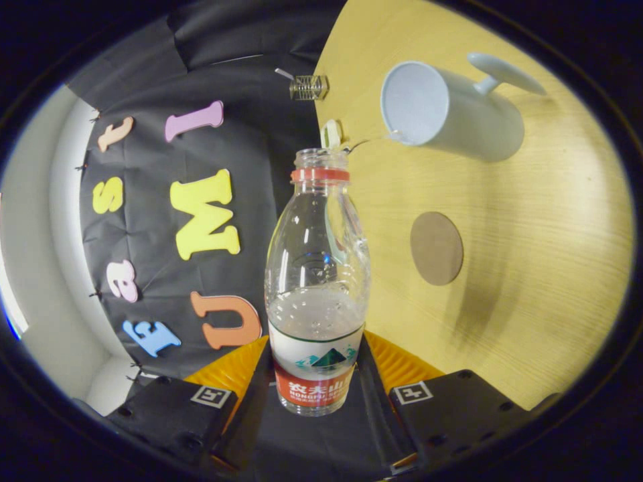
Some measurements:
Operator: Tell me the distance from the camera to the spot at pixel 426,189.
Robot: 24.7 centimeters.
Operator: Tell me the distance from the camera to the spot at pixel 353,344.
Robot: 10.6 centimeters.
Operator: Tell me the distance from the camera to the spot at pixel 140,268.
Robot: 67.7 centimeters.
Operator: Tell me the distance from the camera to the spot at pixel 146,223.
Robot: 66.4 centimeters.
